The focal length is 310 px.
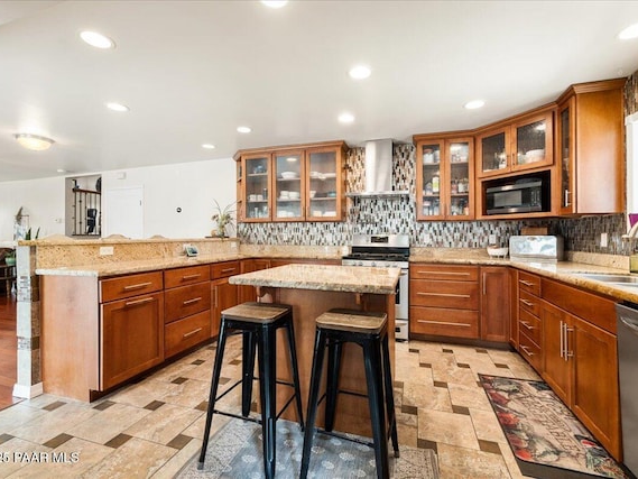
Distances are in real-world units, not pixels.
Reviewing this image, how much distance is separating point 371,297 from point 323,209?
2468 millimetres

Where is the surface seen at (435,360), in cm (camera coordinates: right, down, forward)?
(107, 110, 276)

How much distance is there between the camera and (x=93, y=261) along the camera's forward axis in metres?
2.63

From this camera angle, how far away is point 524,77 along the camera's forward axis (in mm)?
2240

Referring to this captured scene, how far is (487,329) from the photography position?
9.87ft

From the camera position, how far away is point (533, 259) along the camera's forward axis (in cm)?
290

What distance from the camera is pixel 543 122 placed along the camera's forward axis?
2755 mm

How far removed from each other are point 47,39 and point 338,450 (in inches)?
114

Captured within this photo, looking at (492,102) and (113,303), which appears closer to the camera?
(113,303)

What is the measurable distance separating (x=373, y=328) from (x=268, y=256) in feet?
9.09

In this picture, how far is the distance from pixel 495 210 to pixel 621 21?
1.79 metres

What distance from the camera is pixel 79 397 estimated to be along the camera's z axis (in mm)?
2157

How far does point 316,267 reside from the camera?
2169mm

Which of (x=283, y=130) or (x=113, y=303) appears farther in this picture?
(x=283, y=130)

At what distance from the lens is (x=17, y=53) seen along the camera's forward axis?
79.6 inches

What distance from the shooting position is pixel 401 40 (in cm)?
183

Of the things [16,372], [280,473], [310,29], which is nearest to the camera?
[280,473]

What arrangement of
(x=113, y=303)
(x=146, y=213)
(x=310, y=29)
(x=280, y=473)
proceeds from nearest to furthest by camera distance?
(x=280, y=473) → (x=310, y=29) → (x=113, y=303) → (x=146, y=213)

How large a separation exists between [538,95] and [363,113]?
4.85ft

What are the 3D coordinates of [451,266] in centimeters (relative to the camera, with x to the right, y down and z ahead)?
(137, 28, 311)

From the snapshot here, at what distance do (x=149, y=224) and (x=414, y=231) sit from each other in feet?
14.3

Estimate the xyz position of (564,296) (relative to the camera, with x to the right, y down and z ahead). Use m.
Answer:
(1.56, 0.36, 1.90)

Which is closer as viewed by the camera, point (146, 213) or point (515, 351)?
point (515, 351)
